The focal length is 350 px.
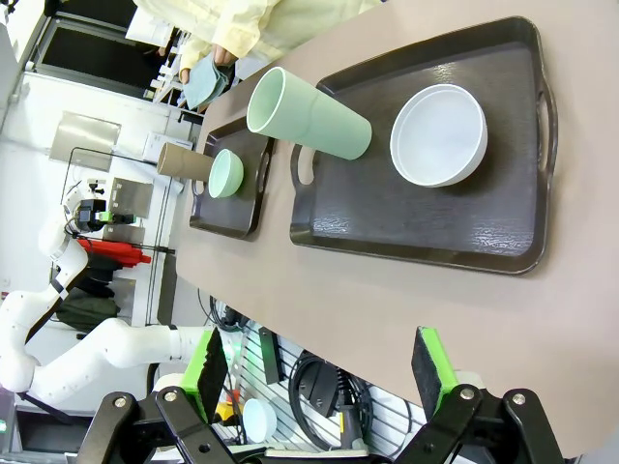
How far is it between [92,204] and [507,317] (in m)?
0.941

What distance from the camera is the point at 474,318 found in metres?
0.334

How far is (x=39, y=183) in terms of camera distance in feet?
9.595

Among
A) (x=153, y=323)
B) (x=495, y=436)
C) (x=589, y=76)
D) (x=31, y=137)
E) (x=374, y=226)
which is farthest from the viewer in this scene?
(x=153, y=323)

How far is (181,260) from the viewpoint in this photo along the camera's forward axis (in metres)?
1.086

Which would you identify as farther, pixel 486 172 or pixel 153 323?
pixel 153 323

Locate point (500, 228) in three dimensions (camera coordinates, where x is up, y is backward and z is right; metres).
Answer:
(0.011, -0.320, 0.191)

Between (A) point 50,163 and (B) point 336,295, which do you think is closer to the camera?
(B) point 336,295

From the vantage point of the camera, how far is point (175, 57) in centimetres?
264.0

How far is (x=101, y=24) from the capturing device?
9.639 feet

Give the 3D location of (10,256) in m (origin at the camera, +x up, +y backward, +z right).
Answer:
(-0.189, -2.817, -3.257)

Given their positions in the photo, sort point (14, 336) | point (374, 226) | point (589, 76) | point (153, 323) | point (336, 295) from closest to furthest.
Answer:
point (589, 76), point (374, 226), point (336, 295), point (14, 336), point (153, 323)

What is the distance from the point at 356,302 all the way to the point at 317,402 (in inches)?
13.16

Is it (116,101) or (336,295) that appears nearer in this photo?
(336,295)

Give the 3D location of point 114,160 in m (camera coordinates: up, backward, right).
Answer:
(0.864, -3.416, -2.164)

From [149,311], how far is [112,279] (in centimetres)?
62.3

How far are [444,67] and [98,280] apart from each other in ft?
13.359

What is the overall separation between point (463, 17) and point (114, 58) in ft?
13.289

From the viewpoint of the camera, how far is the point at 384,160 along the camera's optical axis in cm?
45.9

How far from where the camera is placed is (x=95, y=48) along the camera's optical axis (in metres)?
2.983

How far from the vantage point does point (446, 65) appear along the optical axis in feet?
1.287

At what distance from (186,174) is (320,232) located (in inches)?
18.82

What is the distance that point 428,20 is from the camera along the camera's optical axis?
42.4cm
